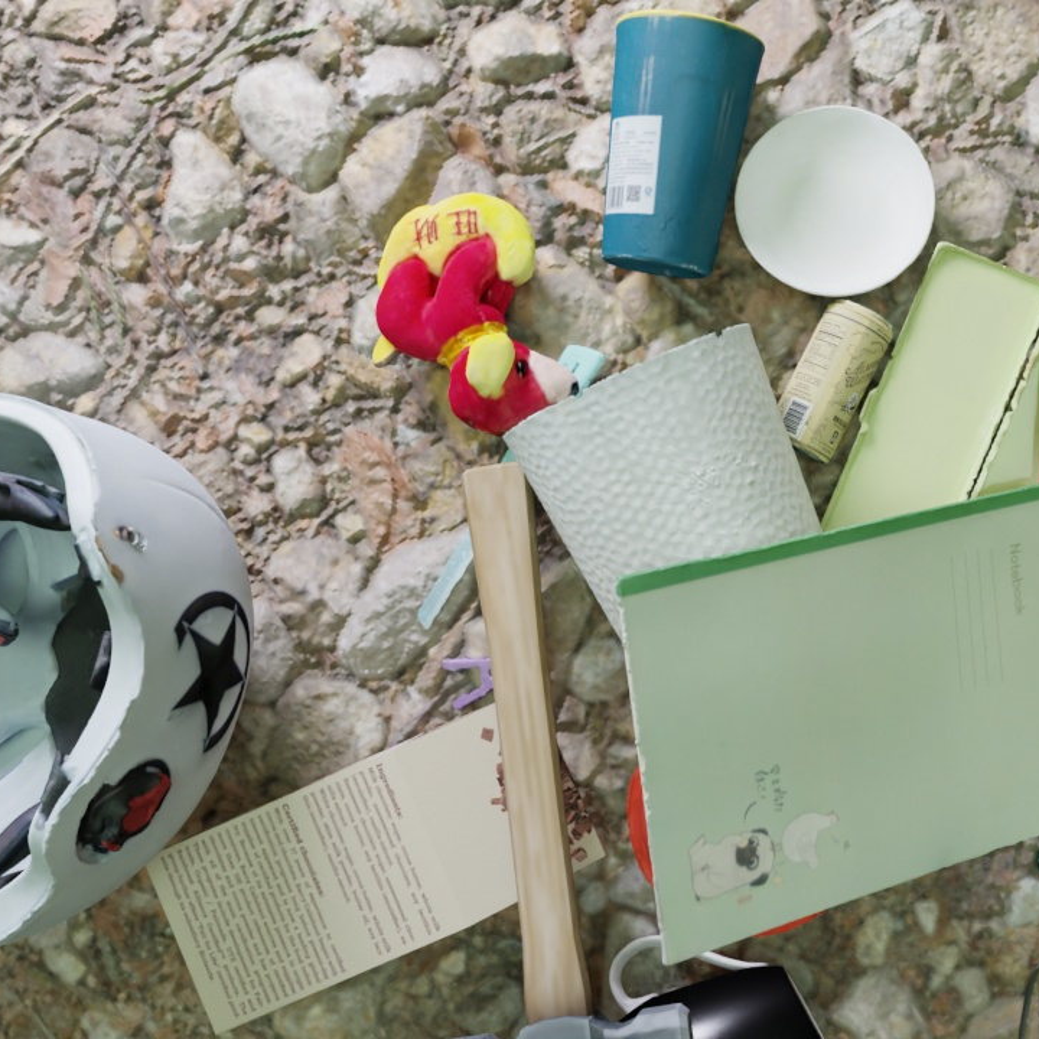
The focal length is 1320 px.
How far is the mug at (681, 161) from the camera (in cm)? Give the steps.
Endpoints: (695, 13), (652, 274)
Real size: about 13.7 cm
Apparent size = sqrt((695 - 652)^2 + (274 - 13)^2) = 265 px
Depth = focal length * real size / apparent size = 1320 * 13.7 / 265 = 68.2 cm
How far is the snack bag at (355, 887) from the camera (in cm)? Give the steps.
Endpoints: (178, 945), (506, 803)
Real size: about 18.5 cm
Apparent size = sqrt((506 - 178)^2 + (945 - 803)^2) = 357 px
Depth = focal length * real size / apparent size = 1320 * 18.5 / 357 = 68.4 cm
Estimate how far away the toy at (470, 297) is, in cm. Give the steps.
Endpoints: (480, 193), (482, 432)
Real size: about 12.6 cm
Apparent size = sqrt((482 - 480)^2 + (432 - 193)^2) = 239 px
Depth = focal length * real size / apparent size = 1320 * 12.6 / 239 = 69.6 cm
